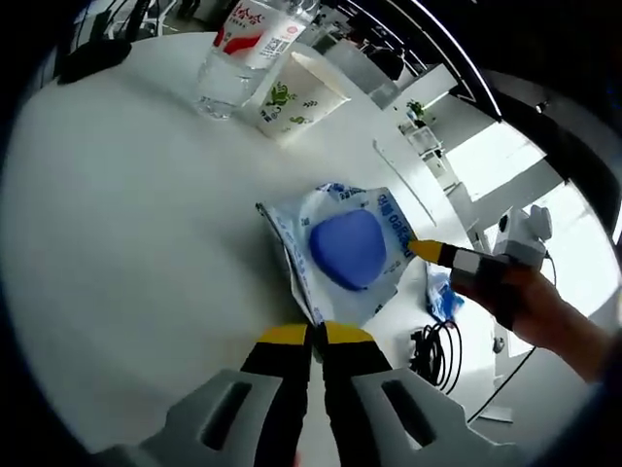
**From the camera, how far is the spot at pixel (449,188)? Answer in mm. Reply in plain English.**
The spot at pixel (449,188) is at a depth of 2873 mm.

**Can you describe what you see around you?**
I'm looking over a white table with an opened packet holding a smooth blue item in front of my gripper. A clear bottle and a paper cup stand further back, and a hand on one side holds another yellow-tipped gripper touching the packet. Behind the table is a bright room with windows and a green plant.

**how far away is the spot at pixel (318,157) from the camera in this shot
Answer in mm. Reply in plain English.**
Relative to the camera, the spot at pixel (318,157) sits at a depth of 232 mm.

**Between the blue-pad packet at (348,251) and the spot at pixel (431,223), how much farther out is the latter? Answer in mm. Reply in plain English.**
Relative to the blue-pad packet at (348,251), the spot at pixel (431,223) is further back by 291 mm.

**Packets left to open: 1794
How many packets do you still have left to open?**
I have 1794 packets left to open.

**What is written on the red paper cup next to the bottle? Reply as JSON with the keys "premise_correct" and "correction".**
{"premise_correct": false, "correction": "The paper cup next to the bottle is not red; it is white with a green printed design."}

